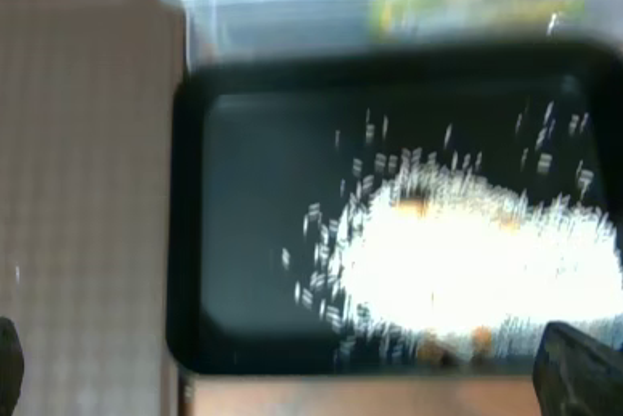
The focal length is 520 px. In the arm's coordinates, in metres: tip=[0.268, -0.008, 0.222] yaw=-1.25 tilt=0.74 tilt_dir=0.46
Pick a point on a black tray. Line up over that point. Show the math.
Black tray: at (260, 113)
Spot straight below the gripper: (321, 346)
Offset right in the image ≈ -0.037 m
Offset up in the image ≈ 0.149 m
Image right, in the arm's axes = (cos(yaw), sin(yaw)) = (cos(-1.25), sin(-1.25)) = (0.315, -0.949)
Image up, in the arm's axes = (-sin(yaw), cos(yaw)) = (0.949, 0.315)
Move = offset right · image right + offset up · image up = -0.037 · (0.315, -0.949) + 0.149 · (0.949, 0.315) = (0.130, 0.082) m
New position = tip + move = (0.268, -0.008) + (0.130, 0.082) = (0.398, 0.074) m
Length of the move = √(0.130² + 0.082²) = 0.154 m
Lined up to begin with (within 0.02 m)? 0.154 ≥ 0.02, so no
